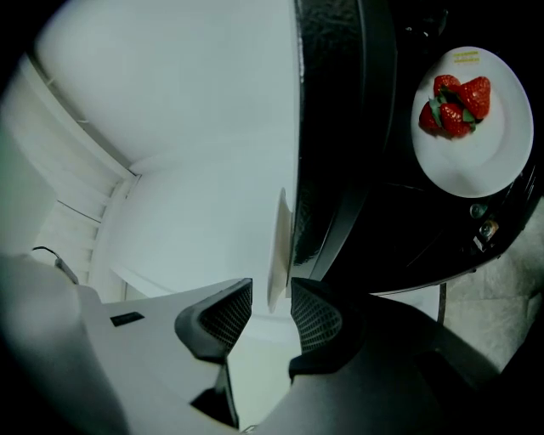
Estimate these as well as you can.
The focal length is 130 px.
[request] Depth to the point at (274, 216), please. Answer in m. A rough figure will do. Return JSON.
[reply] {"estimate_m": 0.65}
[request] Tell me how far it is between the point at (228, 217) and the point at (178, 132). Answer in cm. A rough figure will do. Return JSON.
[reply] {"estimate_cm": 70}
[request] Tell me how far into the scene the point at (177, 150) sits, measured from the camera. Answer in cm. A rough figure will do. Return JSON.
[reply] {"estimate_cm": 80}
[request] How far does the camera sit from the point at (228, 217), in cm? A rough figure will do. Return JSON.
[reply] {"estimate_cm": 68}
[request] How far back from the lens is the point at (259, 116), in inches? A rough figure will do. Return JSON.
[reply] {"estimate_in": 23}
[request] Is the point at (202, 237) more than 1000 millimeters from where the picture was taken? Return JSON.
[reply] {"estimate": false}
